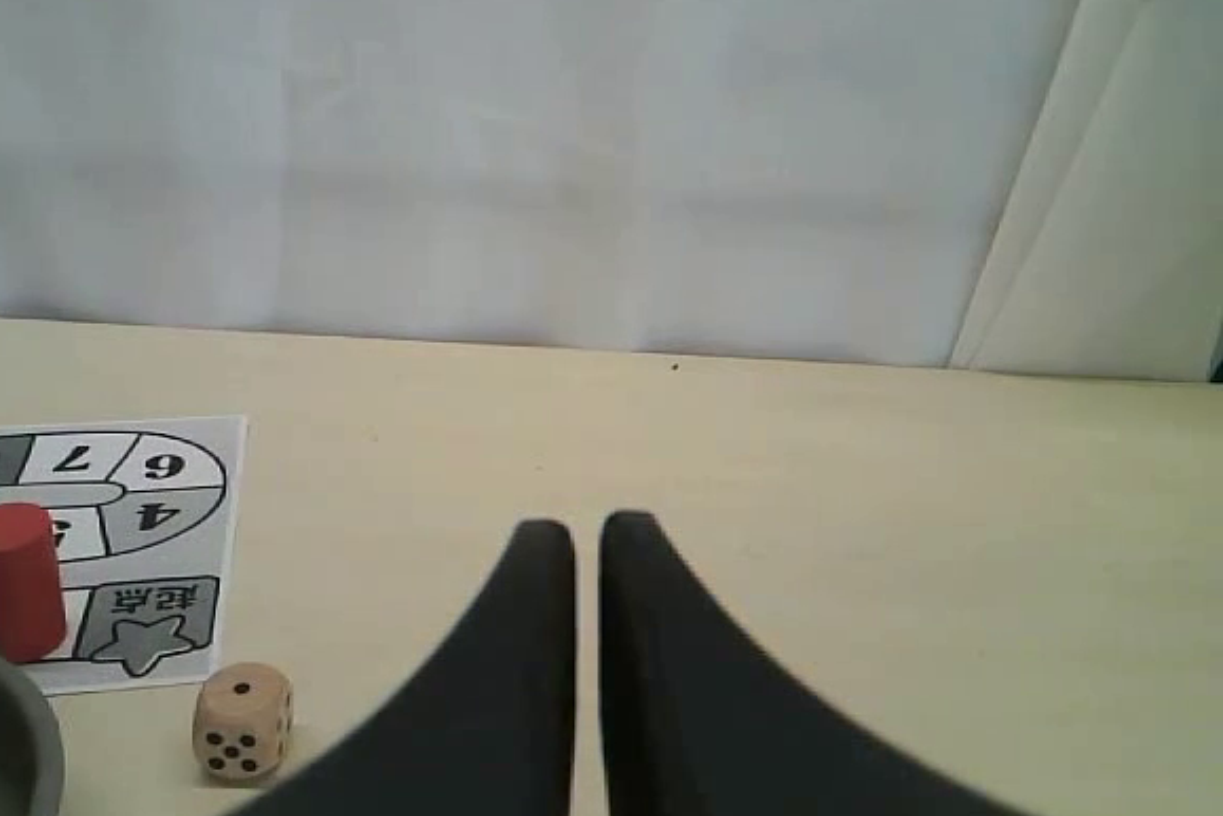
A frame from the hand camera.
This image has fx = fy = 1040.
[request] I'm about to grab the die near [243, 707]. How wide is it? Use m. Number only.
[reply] 0.033
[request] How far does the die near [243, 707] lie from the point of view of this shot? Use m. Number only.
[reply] 0.366
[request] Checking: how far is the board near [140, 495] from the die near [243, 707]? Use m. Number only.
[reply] 0.199
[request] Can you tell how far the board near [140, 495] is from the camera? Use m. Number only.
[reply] 0.530
